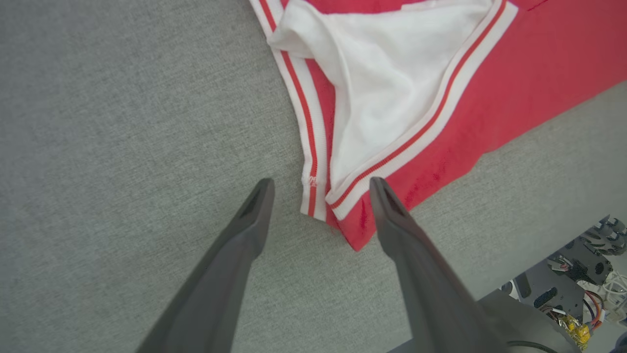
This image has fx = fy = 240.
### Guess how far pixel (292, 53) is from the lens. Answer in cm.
Around 13.4 cm.

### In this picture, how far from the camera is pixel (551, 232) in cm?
Around 19.3 cm.

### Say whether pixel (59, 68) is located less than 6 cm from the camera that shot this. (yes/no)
No.

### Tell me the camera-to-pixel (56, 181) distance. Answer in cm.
Around 12.8 cm.

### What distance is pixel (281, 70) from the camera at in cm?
Around 13.6 cm.

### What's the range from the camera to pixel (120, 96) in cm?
Around 12.8 cm.

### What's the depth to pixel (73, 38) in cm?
Around 12.3 cm.

